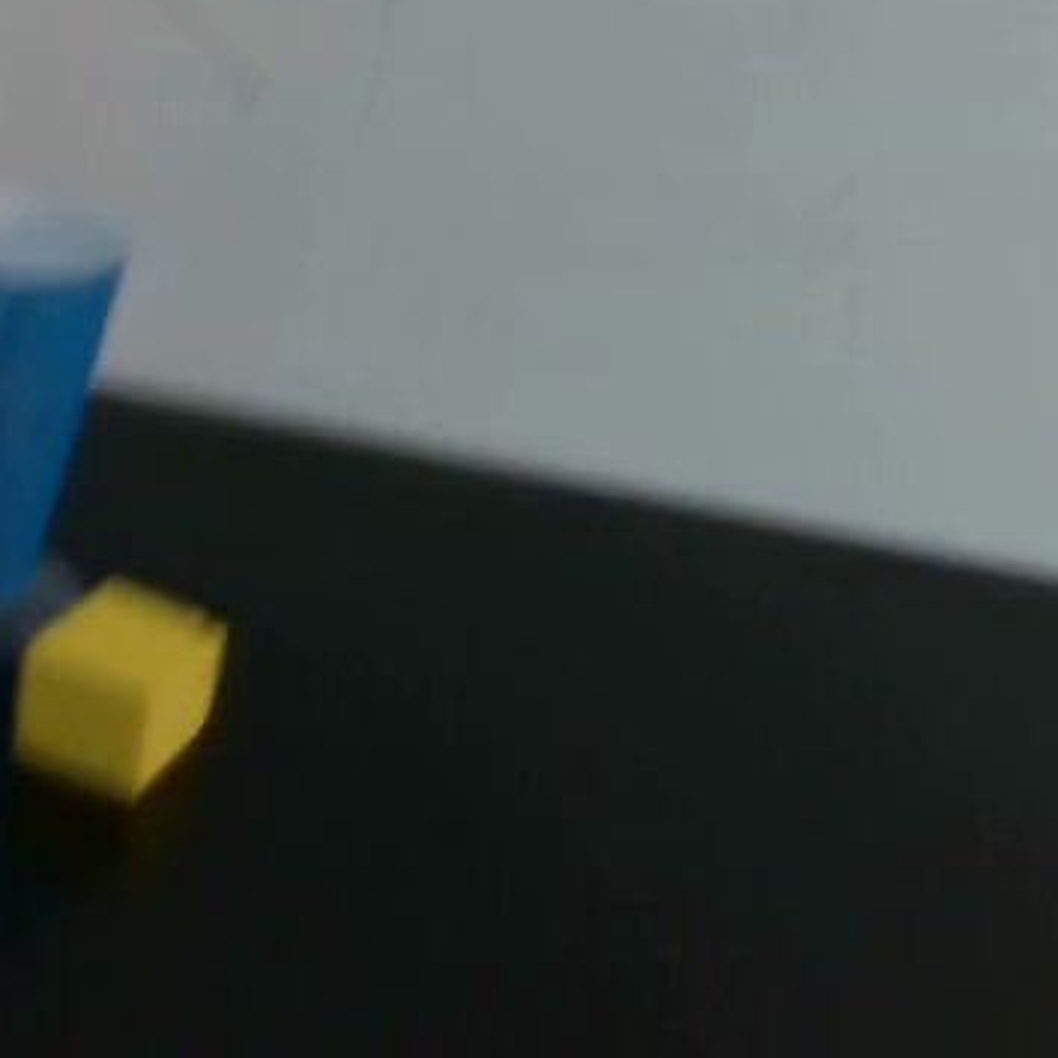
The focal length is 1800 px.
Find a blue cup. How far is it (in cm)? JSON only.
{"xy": [13, 273], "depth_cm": 43.3}
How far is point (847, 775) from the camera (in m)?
0.528
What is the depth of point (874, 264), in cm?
62.3
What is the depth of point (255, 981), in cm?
40.7
